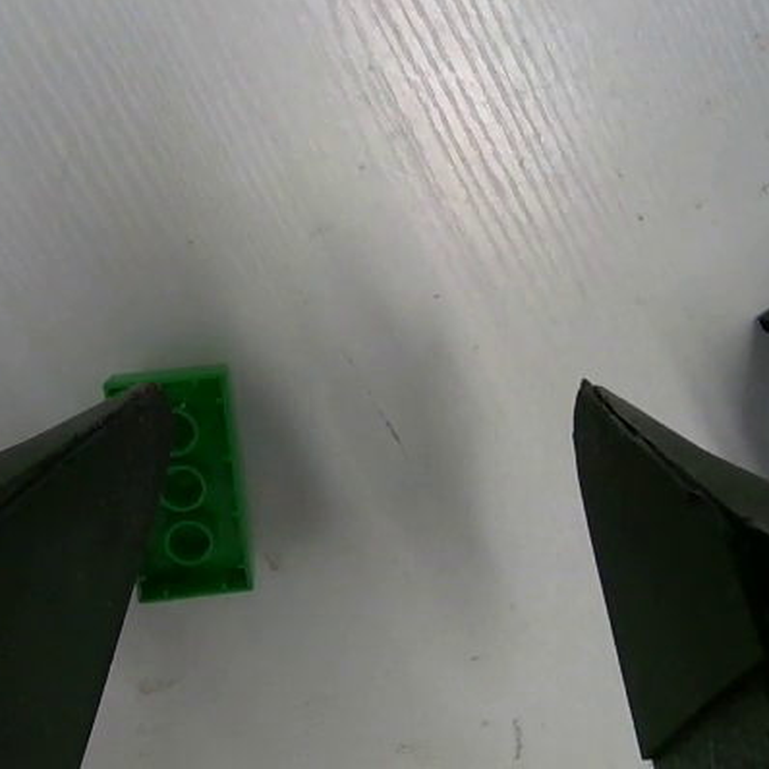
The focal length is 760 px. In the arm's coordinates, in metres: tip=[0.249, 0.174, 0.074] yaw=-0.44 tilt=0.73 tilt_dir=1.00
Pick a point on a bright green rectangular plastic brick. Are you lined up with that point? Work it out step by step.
Bright green rectangular plastic brick: pixel (198, 555)
Where the gripper would land if it went straight down: (352, 336)
Offset right in the image ≈ -0.043 m
Offset up in the image ≈ -0.060 m
Image right, in the arm's axes = (cos(yaw), sin(yaw)) = (cos(-0.44), sin(-0.44)) = (0.905, -0.426)
Image up, in the arm's axes = (-sin(yaw), cos(yaw)) = (0.426, 0.905)
Move = offset right × image right + offset up × image up = -0.043 × (0.905, -0.426) + (-0.060) × (0.426, 0.905) = (-0.064, -0.036) m
Goal = tip + move = (0.249, 0.174) + (-0.064, -0.036) = (0.185, 0.138) m
Length of the move = √((-0.064)² + (-0.036)²) = 0.073 m
Lined up (within 0.02 m)? 0.073 ≥ 0.02, so no
